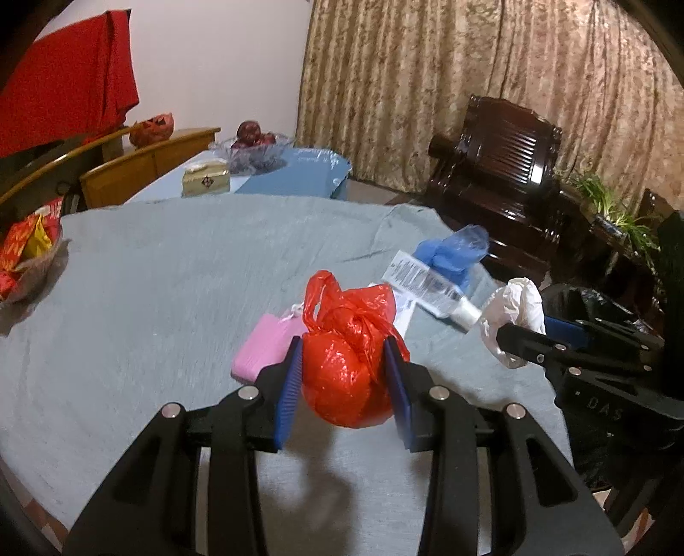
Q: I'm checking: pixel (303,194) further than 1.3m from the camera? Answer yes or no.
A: no
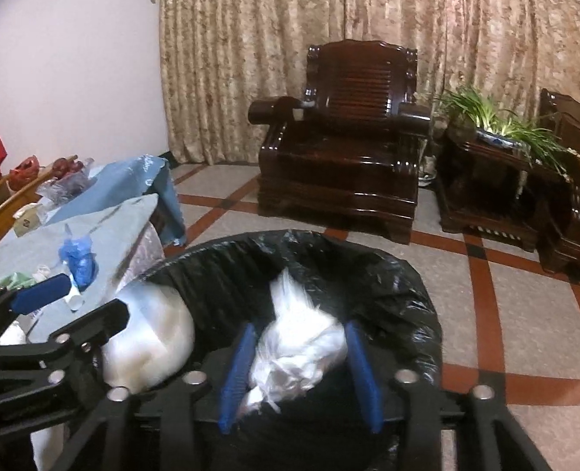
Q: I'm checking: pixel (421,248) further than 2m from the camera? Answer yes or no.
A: no
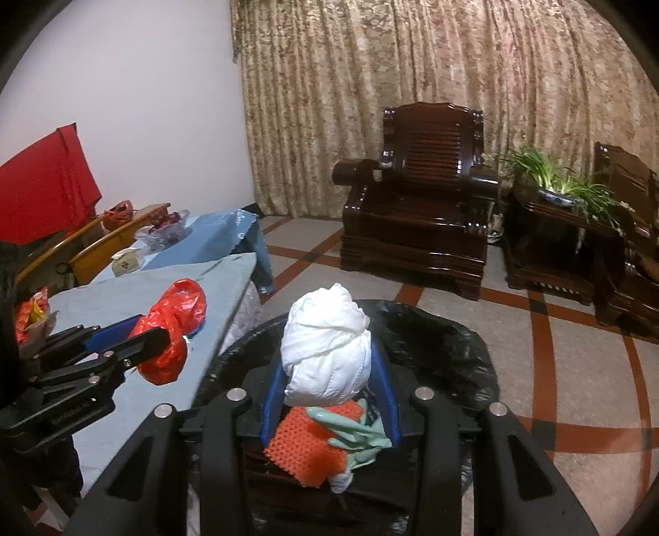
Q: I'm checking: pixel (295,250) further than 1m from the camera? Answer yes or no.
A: yes
